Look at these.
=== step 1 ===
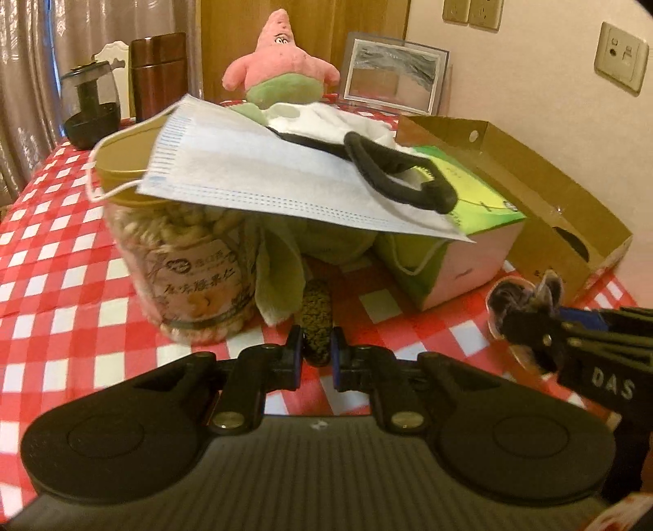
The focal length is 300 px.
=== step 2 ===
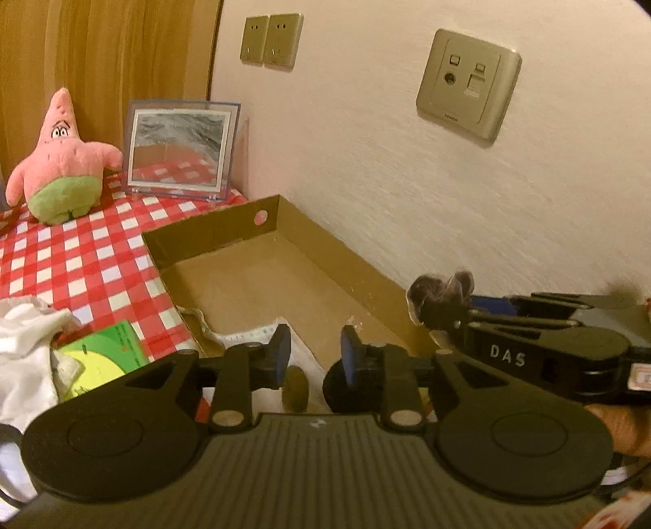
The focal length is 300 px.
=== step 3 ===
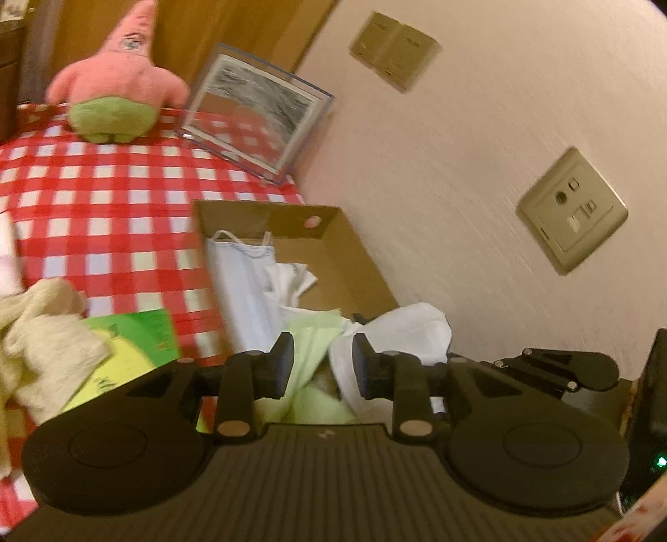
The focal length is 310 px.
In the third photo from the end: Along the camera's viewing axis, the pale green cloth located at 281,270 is 20.9 centimetres out.
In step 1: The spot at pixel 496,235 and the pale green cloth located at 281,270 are 16.0 centimetres apart.
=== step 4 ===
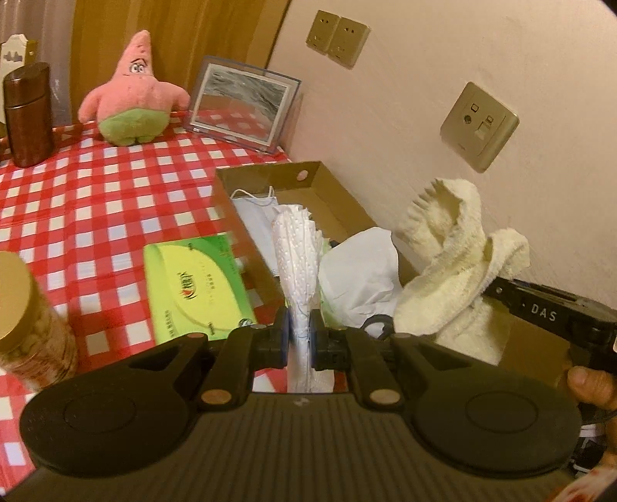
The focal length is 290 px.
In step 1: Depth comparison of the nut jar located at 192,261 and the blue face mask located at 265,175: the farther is the nut jar.
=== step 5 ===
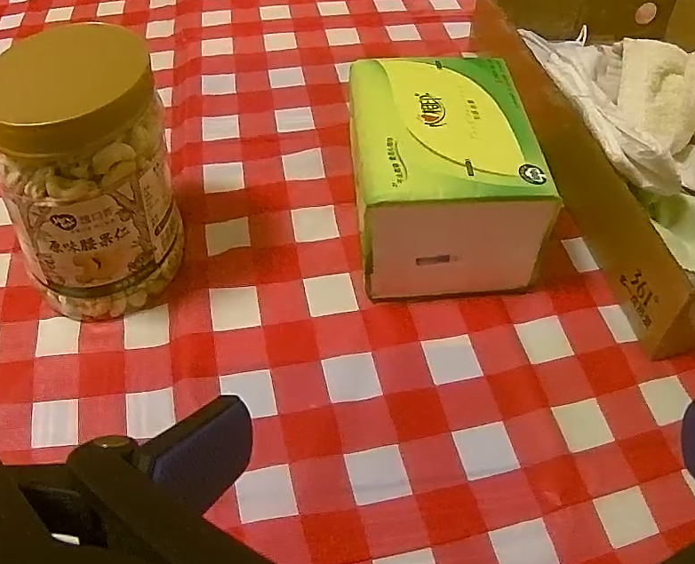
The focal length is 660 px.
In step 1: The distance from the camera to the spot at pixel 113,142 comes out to 14.2 centimetres.
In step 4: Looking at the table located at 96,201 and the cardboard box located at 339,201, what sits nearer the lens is the table.
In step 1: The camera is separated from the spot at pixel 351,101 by 59.4 centimetres.
